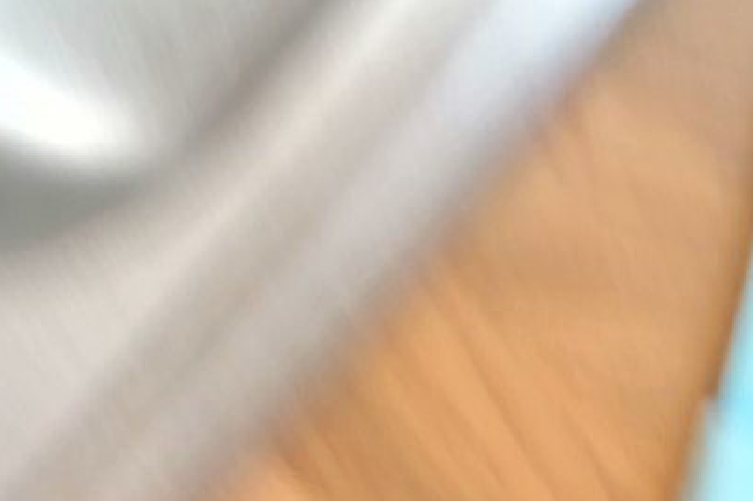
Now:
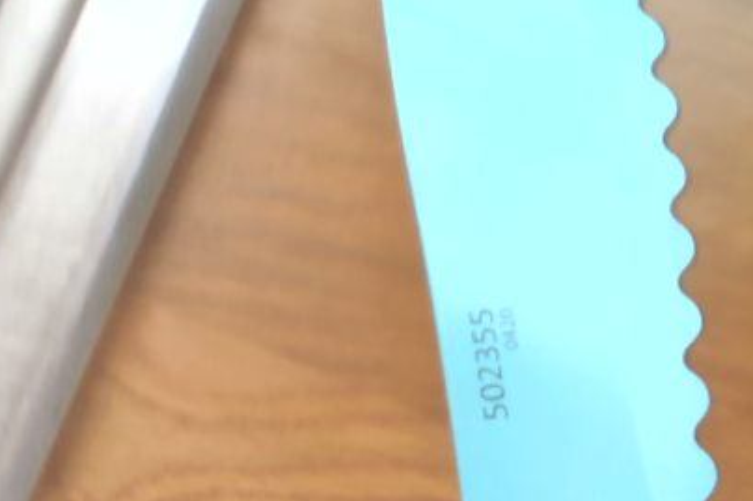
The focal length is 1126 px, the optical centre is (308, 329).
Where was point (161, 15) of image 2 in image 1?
out of view
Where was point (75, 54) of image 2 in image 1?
out of view
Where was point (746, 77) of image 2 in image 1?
out of view
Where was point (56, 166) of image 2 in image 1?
out of view
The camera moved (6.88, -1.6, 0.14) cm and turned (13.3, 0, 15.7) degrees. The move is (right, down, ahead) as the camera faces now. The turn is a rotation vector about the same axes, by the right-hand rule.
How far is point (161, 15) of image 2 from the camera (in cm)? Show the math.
In image 1: out of view, so can't triangulate
Depth by eye ≈ 21.0 cm
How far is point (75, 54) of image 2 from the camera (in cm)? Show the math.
In image 1: out of view, so can't triangulate
Depth by eye ≈ 21.1 cm
